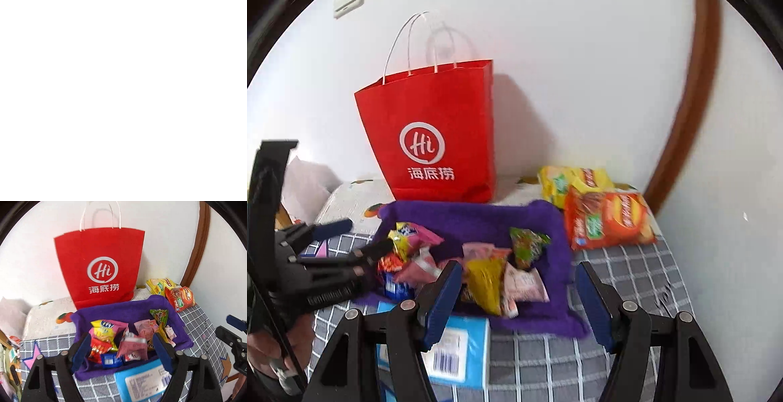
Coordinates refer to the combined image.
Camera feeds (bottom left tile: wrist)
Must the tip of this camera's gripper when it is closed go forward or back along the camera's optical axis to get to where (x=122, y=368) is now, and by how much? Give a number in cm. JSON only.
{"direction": "forward", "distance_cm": 6.0}

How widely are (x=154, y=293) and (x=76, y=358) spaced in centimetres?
40.7

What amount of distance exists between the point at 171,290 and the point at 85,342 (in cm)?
38.6

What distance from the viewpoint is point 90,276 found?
0.24 metres

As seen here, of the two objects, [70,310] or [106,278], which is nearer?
[106,278]

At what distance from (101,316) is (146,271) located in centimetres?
31.6

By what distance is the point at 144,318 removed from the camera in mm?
328

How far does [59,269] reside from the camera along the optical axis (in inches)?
11.15

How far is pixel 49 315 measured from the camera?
30.6 centimetres

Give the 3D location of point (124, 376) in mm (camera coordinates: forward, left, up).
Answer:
(160, -5, -142)

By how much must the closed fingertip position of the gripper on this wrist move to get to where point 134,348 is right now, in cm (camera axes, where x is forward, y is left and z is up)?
(6.5, -2.8, -5.3)

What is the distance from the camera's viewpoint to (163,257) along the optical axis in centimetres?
40.1

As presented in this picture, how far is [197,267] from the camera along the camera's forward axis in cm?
43.7

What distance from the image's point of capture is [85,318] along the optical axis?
0.962 ft

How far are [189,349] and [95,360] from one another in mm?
316

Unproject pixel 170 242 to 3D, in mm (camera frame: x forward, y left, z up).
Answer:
(340, -239, 323)

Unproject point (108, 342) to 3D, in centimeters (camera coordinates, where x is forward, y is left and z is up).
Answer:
(21.9, 3.2, -8.4)

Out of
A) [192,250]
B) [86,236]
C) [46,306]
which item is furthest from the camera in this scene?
[192,250]

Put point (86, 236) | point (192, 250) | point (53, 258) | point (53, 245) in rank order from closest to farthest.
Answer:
1. point (86, 236)
2. point (53, 245)
3. point (53, 258)
4. point (192, 250)

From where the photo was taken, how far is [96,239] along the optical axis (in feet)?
0.56

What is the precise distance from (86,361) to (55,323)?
0.20 metres

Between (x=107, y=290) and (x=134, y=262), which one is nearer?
(x=134, y=262)

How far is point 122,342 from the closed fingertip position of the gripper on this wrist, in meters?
0.09

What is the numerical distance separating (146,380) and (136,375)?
2.6 centimetres

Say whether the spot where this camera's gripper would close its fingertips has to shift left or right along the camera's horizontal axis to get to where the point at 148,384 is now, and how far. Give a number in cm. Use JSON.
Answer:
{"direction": "right", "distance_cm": 5.7}

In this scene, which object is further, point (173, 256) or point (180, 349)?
point (173, 256)

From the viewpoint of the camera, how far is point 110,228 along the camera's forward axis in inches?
6.17
